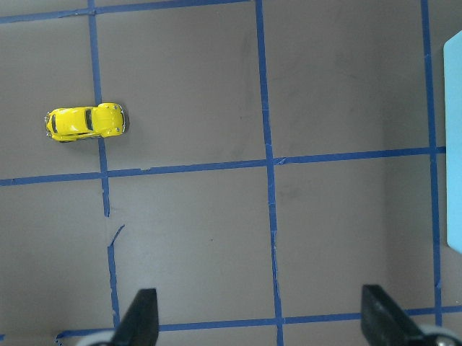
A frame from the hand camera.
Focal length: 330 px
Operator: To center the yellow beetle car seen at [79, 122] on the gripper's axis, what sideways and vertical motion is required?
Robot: left by 22.3 cm; up by 9.9 cm
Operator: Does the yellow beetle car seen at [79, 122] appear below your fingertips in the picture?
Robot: nope
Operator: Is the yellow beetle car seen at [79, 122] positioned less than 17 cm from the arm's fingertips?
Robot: nope
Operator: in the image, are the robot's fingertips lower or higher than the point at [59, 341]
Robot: higher
